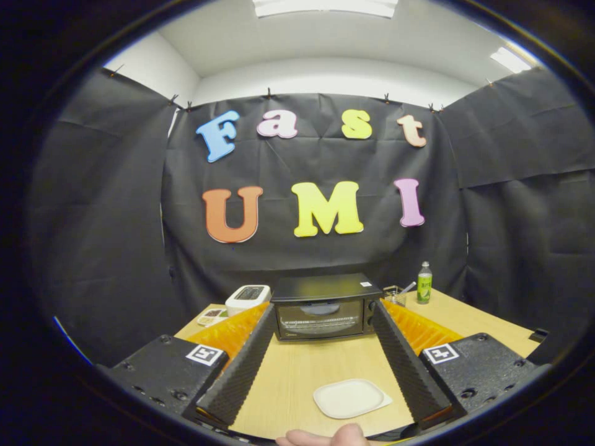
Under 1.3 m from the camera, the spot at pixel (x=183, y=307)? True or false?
True.

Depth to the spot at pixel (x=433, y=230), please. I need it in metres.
Its depth is about 0.988 m.

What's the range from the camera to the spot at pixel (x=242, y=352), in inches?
Estimated at 3.1 in.

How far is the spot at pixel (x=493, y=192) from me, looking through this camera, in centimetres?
The camera is 73.7 cm from the spot at pixel (x=493, y=192).

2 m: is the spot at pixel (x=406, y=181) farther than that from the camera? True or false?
False.

